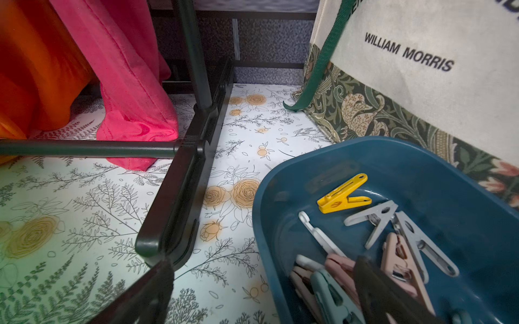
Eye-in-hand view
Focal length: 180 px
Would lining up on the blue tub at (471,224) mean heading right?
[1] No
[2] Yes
2
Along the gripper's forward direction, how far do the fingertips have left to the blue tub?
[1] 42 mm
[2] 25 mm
1
